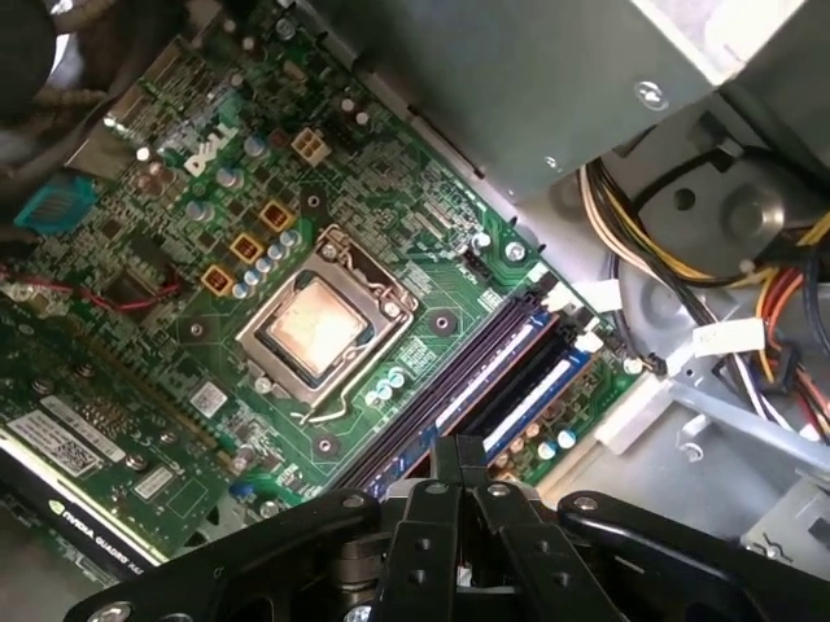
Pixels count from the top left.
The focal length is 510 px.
- How wide do my fingers need to spread to hold the processor socket at (341,310) (inches)? Roughly is fine.
- 3 inches
- I want to know how far the motherboard at (283,301) is from the processor socket at (341,310). (Unit: inches) Roughly is fine.
- 1 inch
- depth of the motherboard at (283,301)
(Unit: inches) Roughly is fine.
- 8 inches
